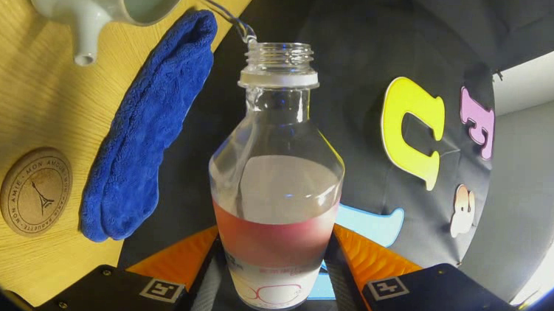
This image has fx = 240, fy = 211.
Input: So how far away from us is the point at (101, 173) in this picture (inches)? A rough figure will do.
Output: ~7 inches
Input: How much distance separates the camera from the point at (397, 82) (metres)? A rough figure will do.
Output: ~0.60 metres
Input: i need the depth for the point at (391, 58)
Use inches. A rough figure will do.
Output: ~24 inches
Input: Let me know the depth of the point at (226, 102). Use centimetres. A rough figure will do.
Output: ~49 centimetres
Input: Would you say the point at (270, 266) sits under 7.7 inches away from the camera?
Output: yes
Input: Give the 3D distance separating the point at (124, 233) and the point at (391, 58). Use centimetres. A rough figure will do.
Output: ~80 centimetres
